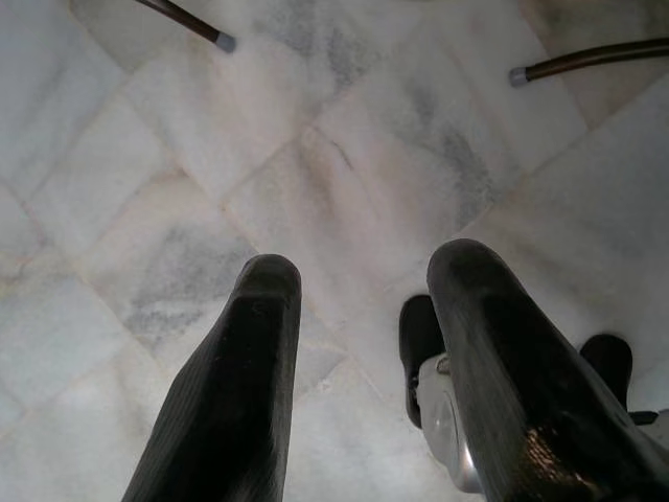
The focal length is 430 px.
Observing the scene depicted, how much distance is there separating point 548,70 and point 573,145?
0.119m

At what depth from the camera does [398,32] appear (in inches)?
26.29

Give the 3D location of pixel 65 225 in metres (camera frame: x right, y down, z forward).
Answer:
(-0.454, -0.041, 0.711)

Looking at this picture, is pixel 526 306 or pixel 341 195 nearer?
pixel 526 306

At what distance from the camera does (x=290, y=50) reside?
680 millimetres

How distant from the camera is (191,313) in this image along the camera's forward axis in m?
0.688

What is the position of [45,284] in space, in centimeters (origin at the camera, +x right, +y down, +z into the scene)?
(-48.9, 5.9, 71.4)

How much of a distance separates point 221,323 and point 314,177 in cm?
61.1

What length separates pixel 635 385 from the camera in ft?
2.061

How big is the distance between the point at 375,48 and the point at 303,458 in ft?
2.142

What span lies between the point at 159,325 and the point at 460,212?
1.678 feet

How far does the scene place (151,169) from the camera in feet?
2.281

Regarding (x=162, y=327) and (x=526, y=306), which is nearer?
(x=526, y=306)

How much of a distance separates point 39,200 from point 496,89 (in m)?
0.771

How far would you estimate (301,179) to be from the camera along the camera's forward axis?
675mm

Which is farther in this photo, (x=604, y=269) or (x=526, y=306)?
(x=604, y=269)

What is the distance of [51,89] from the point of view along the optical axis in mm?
719

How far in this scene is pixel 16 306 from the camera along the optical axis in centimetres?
71.8

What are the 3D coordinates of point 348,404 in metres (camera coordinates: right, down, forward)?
(0.019, 0.239, 0.661)

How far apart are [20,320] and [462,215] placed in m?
0.749

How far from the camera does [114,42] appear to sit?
0.706 metres
